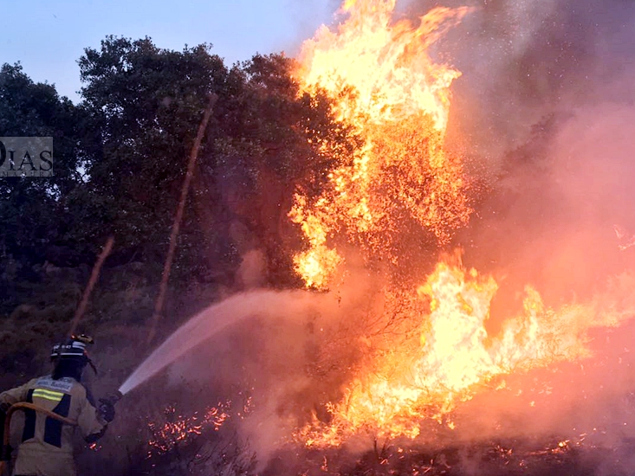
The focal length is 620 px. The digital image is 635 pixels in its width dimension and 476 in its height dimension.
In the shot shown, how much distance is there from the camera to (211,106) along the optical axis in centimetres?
1219

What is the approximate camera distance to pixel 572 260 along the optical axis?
15.9m

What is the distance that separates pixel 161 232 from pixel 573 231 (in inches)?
406

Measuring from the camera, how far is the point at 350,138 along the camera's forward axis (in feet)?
40.3

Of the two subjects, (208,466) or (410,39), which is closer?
(208,466)

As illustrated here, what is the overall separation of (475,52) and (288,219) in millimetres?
5826

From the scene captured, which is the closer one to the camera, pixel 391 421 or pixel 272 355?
pixel 391 421

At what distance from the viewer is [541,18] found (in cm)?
1511

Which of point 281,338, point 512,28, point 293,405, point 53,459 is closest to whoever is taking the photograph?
point 53,459

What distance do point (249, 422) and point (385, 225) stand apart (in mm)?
5441

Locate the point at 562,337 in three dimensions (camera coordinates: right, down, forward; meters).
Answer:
(5.22, 2.13, 13.07)

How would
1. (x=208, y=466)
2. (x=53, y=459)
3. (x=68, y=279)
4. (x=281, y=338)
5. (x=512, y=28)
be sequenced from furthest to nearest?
1. (x=68, y=279)
2. (x=512, y=28)
3. (x=281, y=338)
4. (x=208, y=466)
5. (x=53, y=459)

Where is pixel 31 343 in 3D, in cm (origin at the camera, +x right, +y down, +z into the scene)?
(-680, 251, 1475)

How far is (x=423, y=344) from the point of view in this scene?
12.1m

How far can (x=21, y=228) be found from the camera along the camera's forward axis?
15832 millimetres

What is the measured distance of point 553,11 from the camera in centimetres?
1525

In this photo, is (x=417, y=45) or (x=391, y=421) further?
(x=417, y=45)

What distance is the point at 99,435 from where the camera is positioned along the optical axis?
612 cm

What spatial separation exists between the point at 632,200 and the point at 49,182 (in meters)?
14.8

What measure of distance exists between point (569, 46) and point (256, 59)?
27.5ft

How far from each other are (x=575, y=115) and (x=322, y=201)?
719 centimetres

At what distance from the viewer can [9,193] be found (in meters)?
15.9

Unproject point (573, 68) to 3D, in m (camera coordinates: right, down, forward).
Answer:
(6.53, -4.31, 15.63)
